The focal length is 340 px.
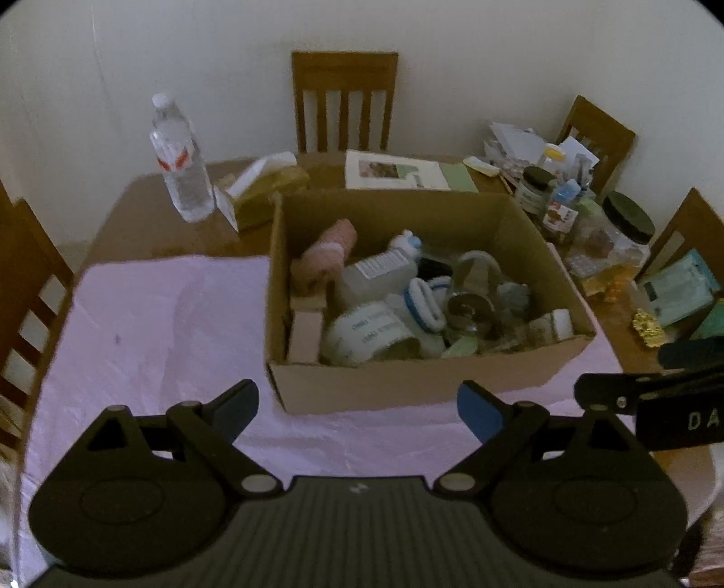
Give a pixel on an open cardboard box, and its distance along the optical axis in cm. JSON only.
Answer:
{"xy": [407, 384], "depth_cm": 26.0}

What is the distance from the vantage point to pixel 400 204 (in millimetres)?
380

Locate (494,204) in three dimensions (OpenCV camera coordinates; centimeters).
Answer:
(17.2, -12.6, 38.8)

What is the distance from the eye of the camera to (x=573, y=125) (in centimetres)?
110.5

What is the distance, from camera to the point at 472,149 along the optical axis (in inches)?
51.83

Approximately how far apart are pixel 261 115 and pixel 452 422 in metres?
1.266

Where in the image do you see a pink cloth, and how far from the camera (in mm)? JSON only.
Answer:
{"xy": [149, 325], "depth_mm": 354}

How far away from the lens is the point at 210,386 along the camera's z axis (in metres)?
0.315

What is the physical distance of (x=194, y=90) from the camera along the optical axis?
3.236ft

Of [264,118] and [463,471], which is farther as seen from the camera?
[264,118]

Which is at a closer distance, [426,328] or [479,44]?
[426,328]

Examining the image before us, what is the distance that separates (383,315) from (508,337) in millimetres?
127

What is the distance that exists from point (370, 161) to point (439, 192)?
0.247 m

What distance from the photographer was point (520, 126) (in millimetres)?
1222

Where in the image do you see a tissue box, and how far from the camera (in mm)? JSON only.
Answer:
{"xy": [262, 194], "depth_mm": 452}

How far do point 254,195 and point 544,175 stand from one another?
48.9 centimetres

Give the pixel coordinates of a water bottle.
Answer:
(180, 157)

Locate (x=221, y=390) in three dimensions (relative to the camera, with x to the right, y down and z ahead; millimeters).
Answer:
(-139, 87, 314)

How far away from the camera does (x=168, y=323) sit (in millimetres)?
358

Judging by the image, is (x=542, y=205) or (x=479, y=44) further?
(x=479, y=44)

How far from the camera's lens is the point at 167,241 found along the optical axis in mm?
457
